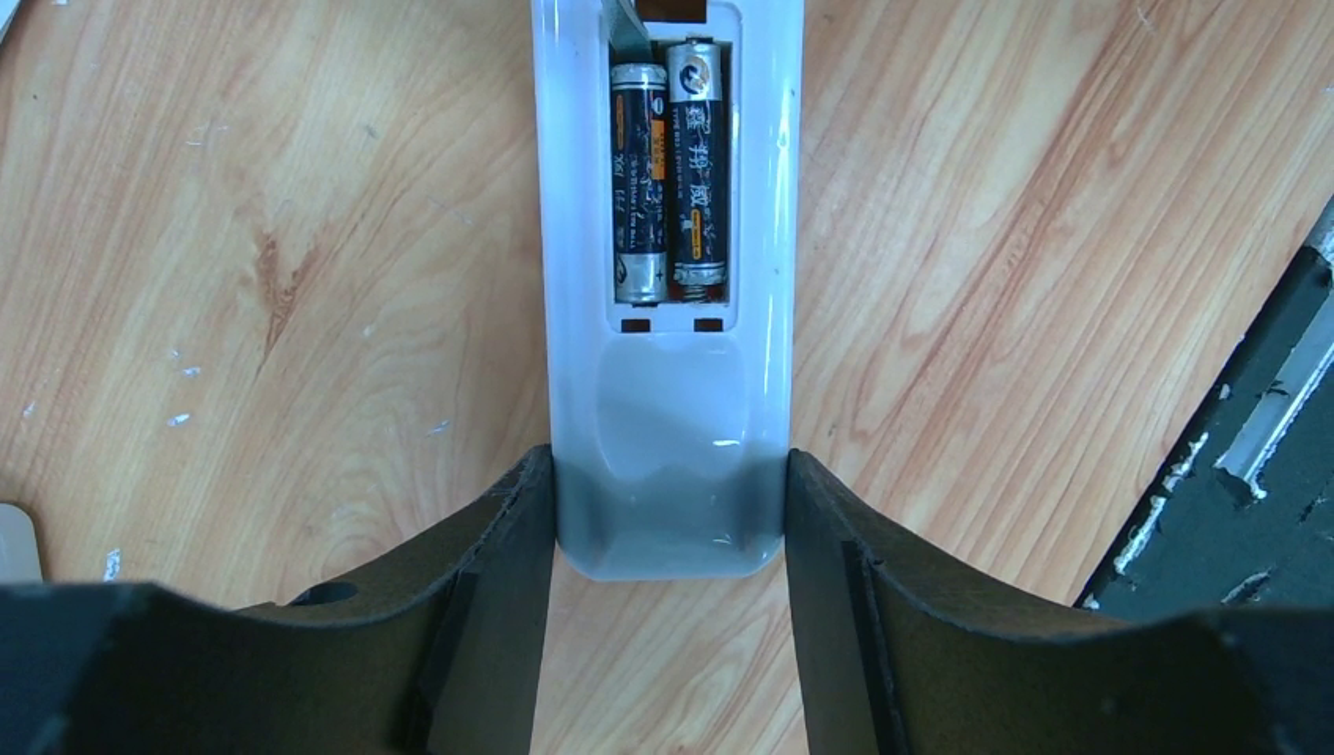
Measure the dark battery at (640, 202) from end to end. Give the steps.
True size ≈ 4.3 cm
Opposite edges: (638, 63), (642, 302)
Size in the image = sqrt((642 - 638)^2 + (302 - 63)^2) = 239 px
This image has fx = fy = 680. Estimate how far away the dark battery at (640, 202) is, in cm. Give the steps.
Distance = focal length * true size / size in the image = 680 * 4.3 / 239 = 12.2 cm
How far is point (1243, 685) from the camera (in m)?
0.04
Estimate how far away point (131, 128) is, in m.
0.13
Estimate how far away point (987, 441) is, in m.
0.16
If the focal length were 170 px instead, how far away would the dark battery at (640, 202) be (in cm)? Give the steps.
Distance = focal length * true size / size in the image = 170 * 4.3 / 239 = 3.1 cm
